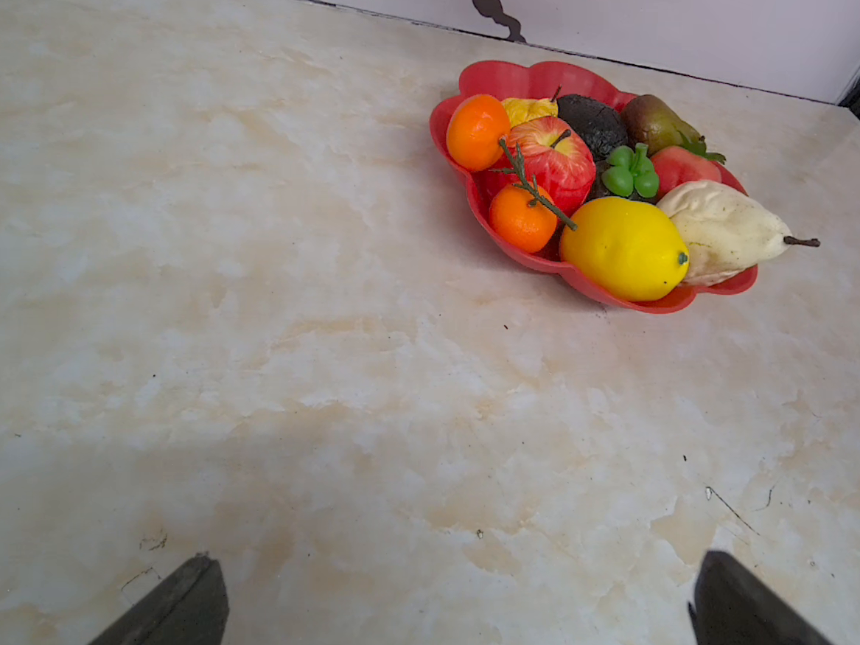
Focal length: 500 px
[request] Estimate how far the yellow lemon at pixel (625,245) sits to the left or right of the gripper tips. (Unit: inches) A rough figure will do. Format: JSON Count left as positive.
[reply] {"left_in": -4}
[request] Tell me whether the orange at pixel (477,126) is left or right of the end effector. Format: JSON
[reply] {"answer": "right"}
[request] How far in the gripper's pointing direction does the yellow lemon at pixel (625,245) lie beyond the fingertips (inches)? A rough figure will do. Format: JSON
[reply] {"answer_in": 8}
